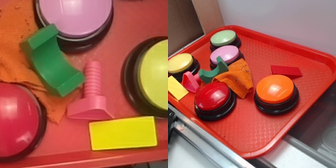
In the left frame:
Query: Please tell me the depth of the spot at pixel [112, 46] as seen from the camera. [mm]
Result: 321
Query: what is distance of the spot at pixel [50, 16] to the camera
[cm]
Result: 27.9
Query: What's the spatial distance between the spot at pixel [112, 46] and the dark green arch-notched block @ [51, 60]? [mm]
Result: 79
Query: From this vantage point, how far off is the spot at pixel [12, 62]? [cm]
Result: 26.2
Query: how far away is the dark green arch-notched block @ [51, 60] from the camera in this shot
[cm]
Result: 27.6
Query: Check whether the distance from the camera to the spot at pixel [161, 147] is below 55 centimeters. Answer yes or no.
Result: yes
